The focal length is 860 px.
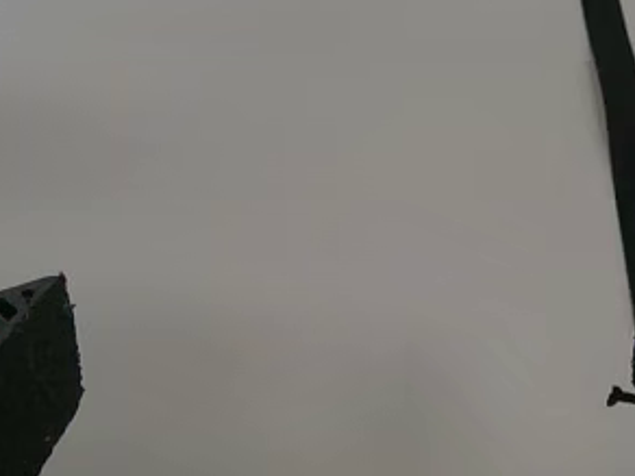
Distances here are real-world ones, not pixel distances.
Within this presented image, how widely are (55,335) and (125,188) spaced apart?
12.10 inches

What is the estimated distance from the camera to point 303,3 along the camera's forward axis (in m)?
0.517

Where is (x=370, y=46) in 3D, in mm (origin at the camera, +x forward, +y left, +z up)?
(485, -31, 106)

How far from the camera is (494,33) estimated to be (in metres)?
0.491

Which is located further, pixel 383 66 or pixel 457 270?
pixel 383 66

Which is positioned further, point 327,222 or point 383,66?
point 383,66

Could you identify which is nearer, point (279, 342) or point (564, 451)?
point (564, 451)

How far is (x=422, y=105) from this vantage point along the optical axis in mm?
451

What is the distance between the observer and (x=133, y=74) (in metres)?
0.477

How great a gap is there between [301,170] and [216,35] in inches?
4.76

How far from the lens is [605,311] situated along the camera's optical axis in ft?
1.163

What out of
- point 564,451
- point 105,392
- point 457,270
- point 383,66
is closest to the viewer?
point 564,451

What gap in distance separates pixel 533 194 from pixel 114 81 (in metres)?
0.230

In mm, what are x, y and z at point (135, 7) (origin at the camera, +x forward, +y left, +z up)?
(520, 104, 133)

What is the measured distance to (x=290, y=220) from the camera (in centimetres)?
40.0

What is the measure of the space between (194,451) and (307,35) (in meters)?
0.263

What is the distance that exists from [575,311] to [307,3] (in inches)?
10.22

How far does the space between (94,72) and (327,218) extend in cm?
16.6

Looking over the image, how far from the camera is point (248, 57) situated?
483 millimetres

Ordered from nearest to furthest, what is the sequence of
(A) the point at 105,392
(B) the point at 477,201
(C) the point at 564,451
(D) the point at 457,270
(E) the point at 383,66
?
(C) the point at 564,451
(A) the point at 105,392
(D) the point at 457,270
(B) the point at 477,201
(E) the point at 383,66

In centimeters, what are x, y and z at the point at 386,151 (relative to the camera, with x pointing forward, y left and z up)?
(42.9, -3.5, 4.3)

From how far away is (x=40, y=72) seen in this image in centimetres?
48.2

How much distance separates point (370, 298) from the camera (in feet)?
1.201
